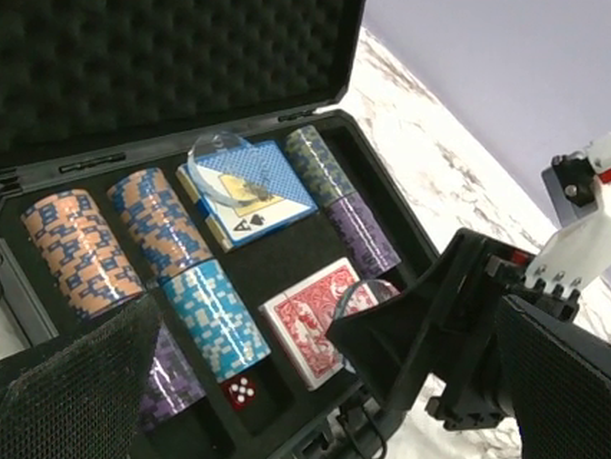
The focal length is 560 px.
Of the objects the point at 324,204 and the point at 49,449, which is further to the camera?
the point at 324,204

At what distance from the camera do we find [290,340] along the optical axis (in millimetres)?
369

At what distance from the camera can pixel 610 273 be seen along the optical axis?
2.766ft

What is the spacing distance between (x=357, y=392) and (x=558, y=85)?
0.519 metres

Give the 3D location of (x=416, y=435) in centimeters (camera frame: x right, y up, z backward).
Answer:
(9.5, -17.7, -47.3)

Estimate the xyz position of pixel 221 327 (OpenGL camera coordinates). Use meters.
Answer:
(-0.049, -0.058, -0.334)

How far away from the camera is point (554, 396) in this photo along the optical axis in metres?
0.106

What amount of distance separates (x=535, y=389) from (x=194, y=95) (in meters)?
0.352

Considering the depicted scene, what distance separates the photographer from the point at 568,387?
98mm

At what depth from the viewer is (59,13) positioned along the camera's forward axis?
1.048 feet

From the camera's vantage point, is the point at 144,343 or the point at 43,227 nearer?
the point at 144,343

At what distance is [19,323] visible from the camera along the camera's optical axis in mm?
317

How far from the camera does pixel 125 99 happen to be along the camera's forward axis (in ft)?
1.229

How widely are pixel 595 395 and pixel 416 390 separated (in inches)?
8.11

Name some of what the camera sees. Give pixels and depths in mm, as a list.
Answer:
- open black case (148, 17): 364 mm

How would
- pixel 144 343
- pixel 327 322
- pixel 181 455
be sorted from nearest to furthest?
pixel 144 343 < pixel 181 455 < pixel 327 322

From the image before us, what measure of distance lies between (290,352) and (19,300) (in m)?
0.158

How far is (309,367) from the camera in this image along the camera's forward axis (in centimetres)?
36.8
